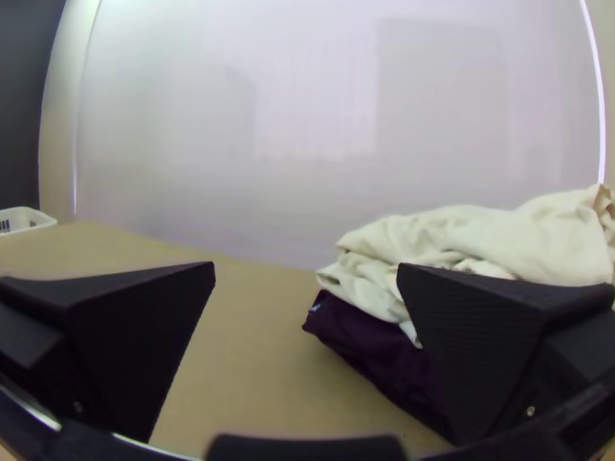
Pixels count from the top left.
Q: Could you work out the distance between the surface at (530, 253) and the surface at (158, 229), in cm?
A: Just about 93.6 centimetres.
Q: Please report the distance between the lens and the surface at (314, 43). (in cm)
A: About 61.4 centimetres from the camera.
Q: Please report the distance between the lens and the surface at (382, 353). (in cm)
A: I'd say 23.1 centimetres.
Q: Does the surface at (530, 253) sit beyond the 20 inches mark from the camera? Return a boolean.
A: False
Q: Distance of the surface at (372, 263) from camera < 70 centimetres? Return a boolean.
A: True
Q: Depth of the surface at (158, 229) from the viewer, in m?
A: Roughly 0.854 metres from the viewpoint.
